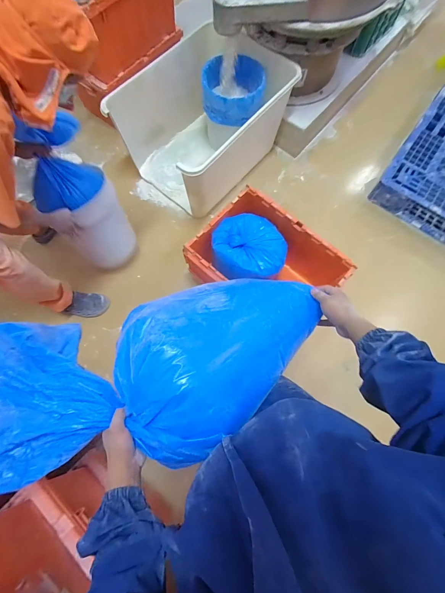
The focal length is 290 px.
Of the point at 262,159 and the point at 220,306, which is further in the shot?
the point at 262,159

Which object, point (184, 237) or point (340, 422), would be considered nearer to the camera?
point (340, 422)

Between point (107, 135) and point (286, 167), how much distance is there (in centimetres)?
132.8

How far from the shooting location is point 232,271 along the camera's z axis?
4.008ft

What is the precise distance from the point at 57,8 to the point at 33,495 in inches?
42.36

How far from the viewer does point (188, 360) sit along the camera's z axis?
0.455 meters

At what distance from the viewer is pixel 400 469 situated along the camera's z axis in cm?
23.5

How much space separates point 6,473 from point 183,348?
0.350m

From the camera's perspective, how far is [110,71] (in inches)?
58.68

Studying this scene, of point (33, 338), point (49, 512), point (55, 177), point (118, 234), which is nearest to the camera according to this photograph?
point (33, 338)

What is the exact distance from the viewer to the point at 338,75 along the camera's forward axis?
65.24 inches

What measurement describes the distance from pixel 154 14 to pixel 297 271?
157.1 cm

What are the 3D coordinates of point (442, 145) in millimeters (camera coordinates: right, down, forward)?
(1278, -877, 1667)

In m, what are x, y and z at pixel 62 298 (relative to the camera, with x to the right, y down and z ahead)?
(-0.722, 0.009, 1.299)

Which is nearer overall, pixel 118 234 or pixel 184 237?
pixel 118 234

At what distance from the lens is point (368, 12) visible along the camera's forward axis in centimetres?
128.1

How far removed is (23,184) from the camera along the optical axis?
1582 mm

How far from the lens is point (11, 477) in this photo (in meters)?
0.465

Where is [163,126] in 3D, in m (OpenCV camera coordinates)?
(-0.321, -0.930, 1.577)

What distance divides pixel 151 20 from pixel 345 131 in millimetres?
1340

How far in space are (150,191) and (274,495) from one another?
1.724 metres

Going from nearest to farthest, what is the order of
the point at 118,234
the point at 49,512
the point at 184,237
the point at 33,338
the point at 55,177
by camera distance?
the point at 33,338 < the point at 49,512 < the point at 55,177 < the point at 118,234 < the point at 184,237

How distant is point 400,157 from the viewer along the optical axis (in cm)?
161.3
